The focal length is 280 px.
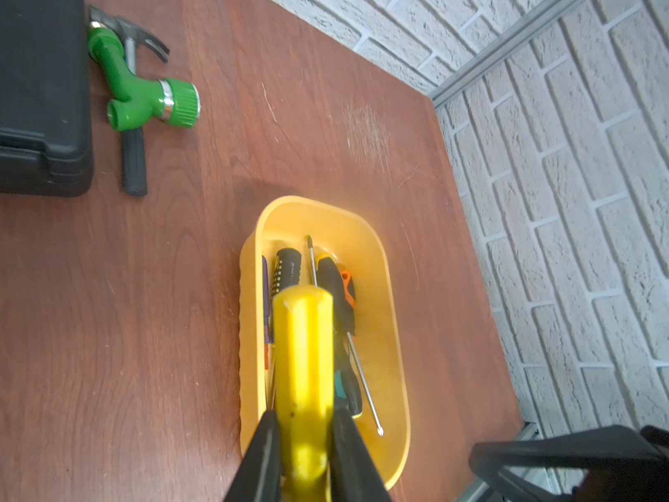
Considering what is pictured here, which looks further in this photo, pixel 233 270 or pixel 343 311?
pixel 343 311

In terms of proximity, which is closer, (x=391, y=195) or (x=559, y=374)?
(x=391, y=195)

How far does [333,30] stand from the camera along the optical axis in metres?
0.522

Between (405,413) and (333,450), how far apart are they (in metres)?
0.257

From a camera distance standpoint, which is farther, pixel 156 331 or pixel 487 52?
pixel 487 52

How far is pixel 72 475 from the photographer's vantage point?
6.48 inches

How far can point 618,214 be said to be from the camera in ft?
1.754

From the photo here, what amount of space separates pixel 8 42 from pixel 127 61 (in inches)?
3.78

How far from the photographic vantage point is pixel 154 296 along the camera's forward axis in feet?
0.725

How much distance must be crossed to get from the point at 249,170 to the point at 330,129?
17.0cm

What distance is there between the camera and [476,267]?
625mm

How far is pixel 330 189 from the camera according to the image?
39.4 cm

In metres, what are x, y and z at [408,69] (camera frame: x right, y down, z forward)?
(0.161, -0.379, 0.655)

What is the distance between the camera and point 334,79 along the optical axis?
47.8 centimetres

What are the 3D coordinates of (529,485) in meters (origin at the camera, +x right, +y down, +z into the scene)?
(0.096, 0.110, 0.148)

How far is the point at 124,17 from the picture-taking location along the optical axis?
26.4cm

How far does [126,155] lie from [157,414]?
0.200 m
